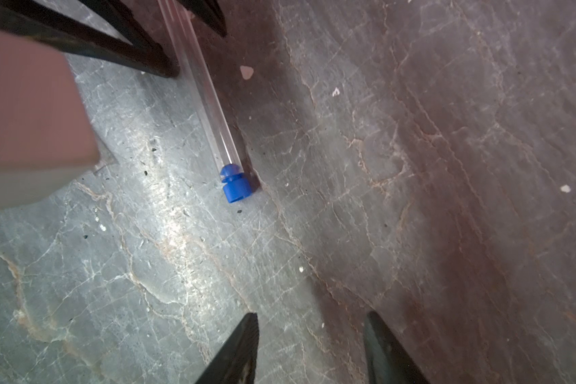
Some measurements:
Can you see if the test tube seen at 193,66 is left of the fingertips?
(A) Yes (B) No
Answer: A
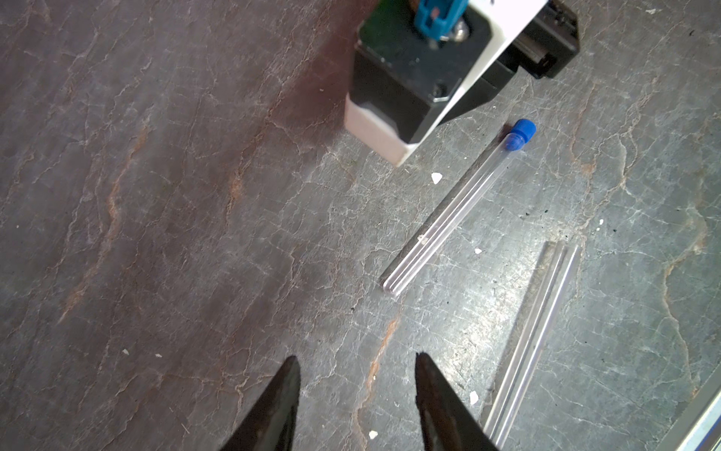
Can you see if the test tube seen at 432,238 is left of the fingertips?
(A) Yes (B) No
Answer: B
